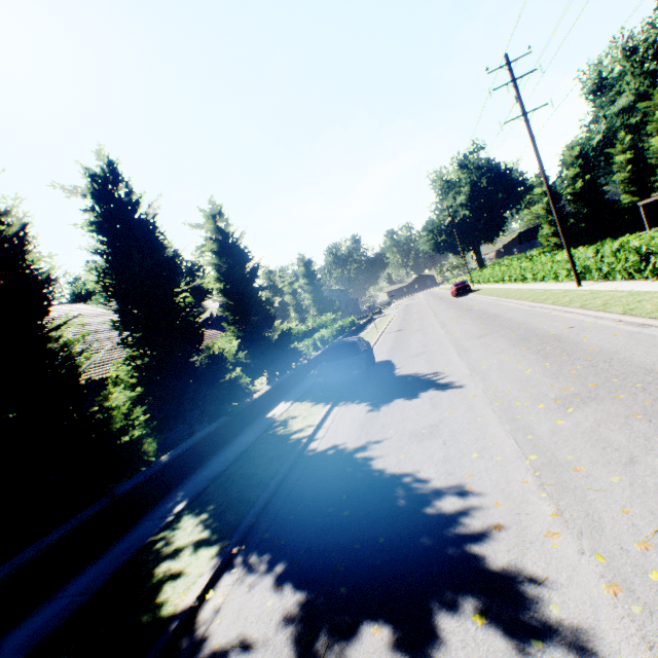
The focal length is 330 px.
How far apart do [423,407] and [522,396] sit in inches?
86.1

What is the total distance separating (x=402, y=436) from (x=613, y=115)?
6400 centimetres

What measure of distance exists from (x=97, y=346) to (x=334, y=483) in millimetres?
12429

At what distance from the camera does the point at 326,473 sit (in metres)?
6.45

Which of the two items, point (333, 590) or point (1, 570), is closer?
point (333, 590)

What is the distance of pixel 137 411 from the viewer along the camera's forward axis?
7.96 metres

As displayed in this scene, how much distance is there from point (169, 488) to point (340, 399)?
18.8 ft

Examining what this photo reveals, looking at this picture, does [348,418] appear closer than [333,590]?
No

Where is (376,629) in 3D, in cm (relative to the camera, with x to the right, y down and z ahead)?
(44, 277, 303)

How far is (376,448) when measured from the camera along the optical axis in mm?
6727

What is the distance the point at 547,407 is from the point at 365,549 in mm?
4188

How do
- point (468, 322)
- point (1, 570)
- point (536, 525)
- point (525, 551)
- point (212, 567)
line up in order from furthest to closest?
point (468, 322)
point (1, 570)
point (212, 567)
point (536, 525)
point (525, 551)

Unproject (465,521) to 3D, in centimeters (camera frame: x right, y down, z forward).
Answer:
(164, 232, 396)

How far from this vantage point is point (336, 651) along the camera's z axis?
297 cm

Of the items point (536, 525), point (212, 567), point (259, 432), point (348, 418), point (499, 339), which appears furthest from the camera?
point (499, 339)

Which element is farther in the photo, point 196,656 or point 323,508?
point 323,508

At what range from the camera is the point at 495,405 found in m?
6.79

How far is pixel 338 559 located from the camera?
4070 millimetres

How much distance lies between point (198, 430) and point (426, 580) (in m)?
10.5

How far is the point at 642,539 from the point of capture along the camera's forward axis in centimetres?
301

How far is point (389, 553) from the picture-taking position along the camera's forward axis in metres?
3.88

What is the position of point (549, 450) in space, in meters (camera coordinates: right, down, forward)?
(3.17, 1.75, 4.73)

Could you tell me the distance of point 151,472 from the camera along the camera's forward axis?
7922 millimetres
